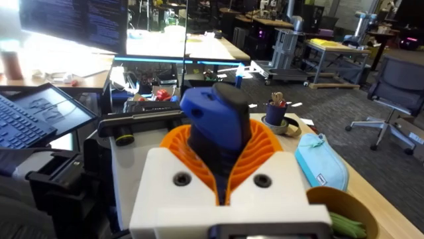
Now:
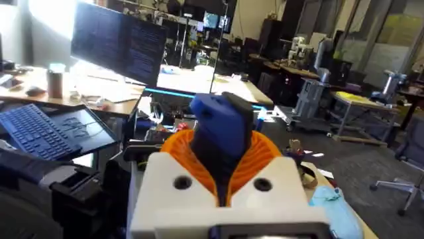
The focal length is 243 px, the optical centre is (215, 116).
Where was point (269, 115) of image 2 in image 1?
[247, 71]
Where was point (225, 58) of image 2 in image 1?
[195, 15]
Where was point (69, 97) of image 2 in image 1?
[31, 77]
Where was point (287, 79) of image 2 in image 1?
[260, 31]
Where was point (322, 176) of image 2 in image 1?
[305, 125]
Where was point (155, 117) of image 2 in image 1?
[130, 87]
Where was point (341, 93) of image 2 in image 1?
[315, 41]
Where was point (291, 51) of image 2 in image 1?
[262, 1]
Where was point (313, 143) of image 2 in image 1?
[292, 93]
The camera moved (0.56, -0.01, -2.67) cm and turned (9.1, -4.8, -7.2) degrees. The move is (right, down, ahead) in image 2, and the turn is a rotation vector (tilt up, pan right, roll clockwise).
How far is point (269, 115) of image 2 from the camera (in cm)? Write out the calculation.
Same point in image 1: (247, 71)
Lens distortion: small
Corrected for the turn = (247, 71) rotated by (-9.1, 4.8, 7.2) degrees = (270, 115)
Parallax in x = 270 - 269 = 1 px, too small to triangulate
Depth ≈ 509.3 cm
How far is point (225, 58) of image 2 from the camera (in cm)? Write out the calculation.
Same point in image 1: (195, 15)
Lens distortion: small
Corrected for the turn = (195, 15) rotated by (-9.1, 4.8, 7.2) degrees = (226, 57)
Parallax in x = 226 - 225 = 1 px, too small to triangulate
Depth ≈ 698.7 cm
